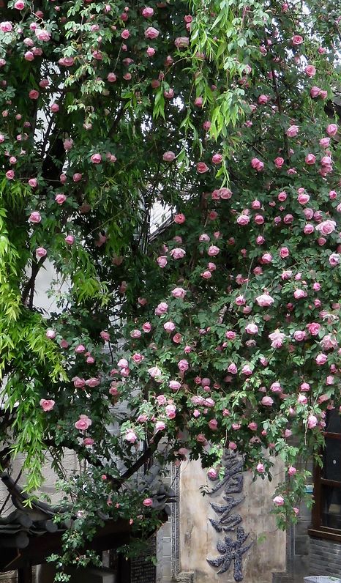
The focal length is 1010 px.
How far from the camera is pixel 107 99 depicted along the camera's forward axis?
796 centimetres

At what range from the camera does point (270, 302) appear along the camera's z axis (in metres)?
7.07

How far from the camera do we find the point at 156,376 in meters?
7.37

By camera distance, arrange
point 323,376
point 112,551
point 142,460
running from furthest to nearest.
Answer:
point 112,551
point 142,460
point 323,376

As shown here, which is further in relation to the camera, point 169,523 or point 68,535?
point 169,523

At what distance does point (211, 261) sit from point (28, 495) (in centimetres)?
342

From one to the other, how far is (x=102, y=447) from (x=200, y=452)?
89 centimetres

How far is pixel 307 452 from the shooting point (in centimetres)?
758

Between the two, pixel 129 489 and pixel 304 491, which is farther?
pixel 129 489

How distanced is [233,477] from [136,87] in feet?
20.2

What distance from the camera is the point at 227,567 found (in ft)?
41.1

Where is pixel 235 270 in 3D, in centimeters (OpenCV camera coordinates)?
(52, -17, 802)

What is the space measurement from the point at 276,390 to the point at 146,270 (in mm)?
2043

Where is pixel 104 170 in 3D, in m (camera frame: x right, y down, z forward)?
(-0.52, -0.96, 7.93)

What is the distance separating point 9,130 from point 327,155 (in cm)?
251

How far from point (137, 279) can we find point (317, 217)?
74.2 inches

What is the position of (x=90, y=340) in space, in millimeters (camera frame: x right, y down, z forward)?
(-642, 390, 8093)

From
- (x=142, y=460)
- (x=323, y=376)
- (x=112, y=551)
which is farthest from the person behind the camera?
(x=112, y=551)

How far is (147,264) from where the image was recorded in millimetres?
8792

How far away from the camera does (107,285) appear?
878 centimetres

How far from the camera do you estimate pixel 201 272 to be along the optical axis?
7.81 metres

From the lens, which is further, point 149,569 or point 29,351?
point 149,569

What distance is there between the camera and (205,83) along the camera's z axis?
7310mm
